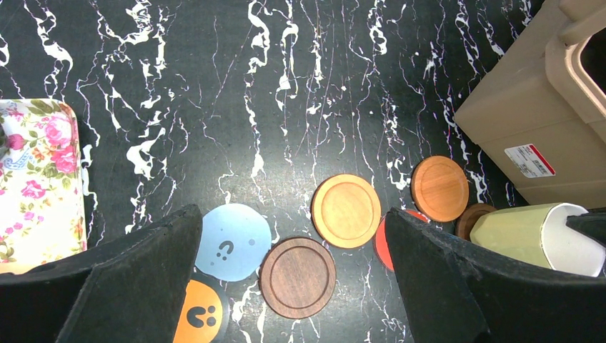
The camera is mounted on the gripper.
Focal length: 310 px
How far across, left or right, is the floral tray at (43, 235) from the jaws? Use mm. 240 millimetres to the left.
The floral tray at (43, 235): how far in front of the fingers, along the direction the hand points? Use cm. Roughly 5.9 centimetres.
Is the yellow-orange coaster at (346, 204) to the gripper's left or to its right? Right.
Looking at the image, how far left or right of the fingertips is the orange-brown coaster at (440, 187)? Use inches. 7.7 inches to the right.
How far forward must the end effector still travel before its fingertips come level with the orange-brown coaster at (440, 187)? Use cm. Roughly 17.2 centimetres.
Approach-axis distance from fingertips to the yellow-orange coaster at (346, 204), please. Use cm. Roughly 13.2 centimetres.
